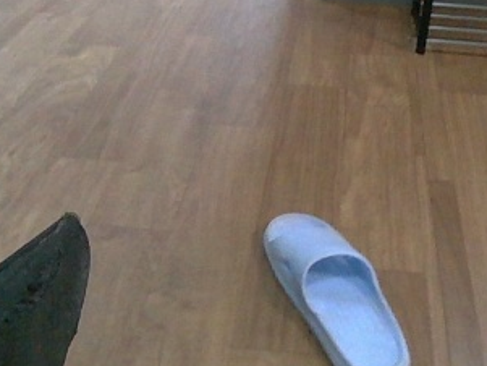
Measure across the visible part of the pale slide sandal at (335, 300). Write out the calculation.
Actual span ≈ 9.2 cm
Endpoints: (305, 320), (375, 275)
Span in the image = √((375 - 305)² + (320 - 275)²) = 83 px
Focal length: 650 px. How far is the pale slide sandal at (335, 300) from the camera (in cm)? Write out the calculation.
Depth = focal length × actual span / span in the image = 650 × 9.2 / 83 = 72.0 cm
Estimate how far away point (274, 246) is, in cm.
74.5
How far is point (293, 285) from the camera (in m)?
0.709
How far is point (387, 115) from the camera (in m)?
1.044
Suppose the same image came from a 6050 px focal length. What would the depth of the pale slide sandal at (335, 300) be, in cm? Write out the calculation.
Depth = focal length × actual span / span in the image = 6050 × 9.2 / 83 = 670.6 cm
